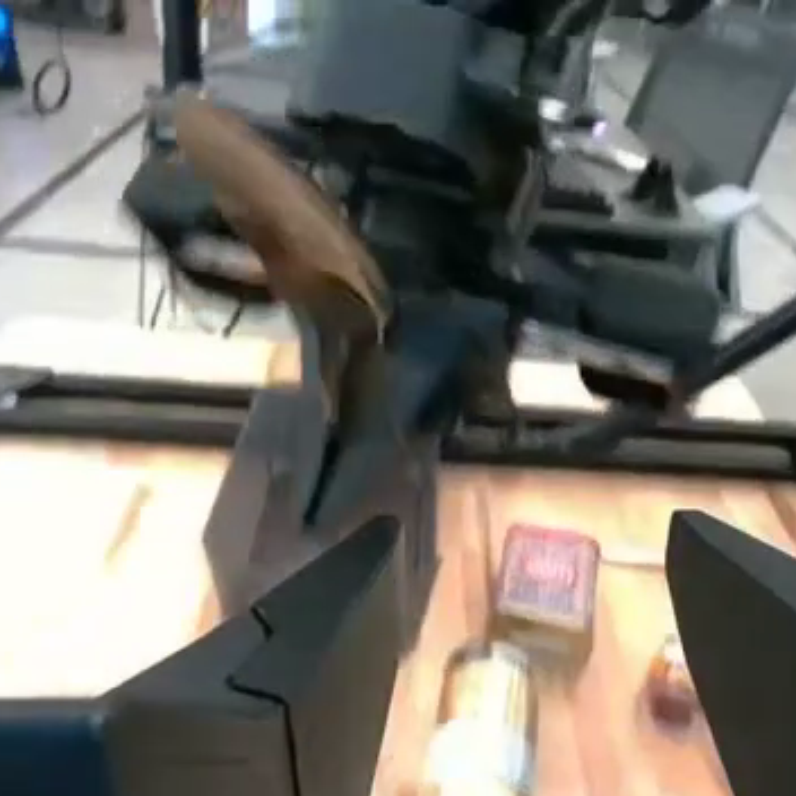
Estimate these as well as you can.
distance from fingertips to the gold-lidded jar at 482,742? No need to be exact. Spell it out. twenty-nine centimetres
